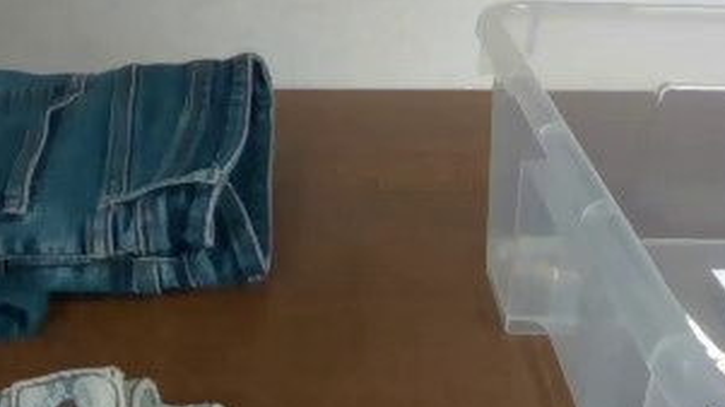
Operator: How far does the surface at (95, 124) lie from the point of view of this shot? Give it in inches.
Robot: Its depth is about 17.1 inches.
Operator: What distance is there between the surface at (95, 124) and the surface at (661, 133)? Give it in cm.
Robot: Somewhere around 30.6 centimeters.
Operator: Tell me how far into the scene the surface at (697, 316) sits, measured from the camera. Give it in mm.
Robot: I'd estimate 390 millimeters.
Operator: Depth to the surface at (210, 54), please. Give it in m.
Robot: Close to 0.609 meters.
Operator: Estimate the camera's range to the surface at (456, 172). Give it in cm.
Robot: Roughly 51.7 centimeters from the viewpoint.
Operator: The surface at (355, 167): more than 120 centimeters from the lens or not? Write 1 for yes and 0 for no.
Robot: 0
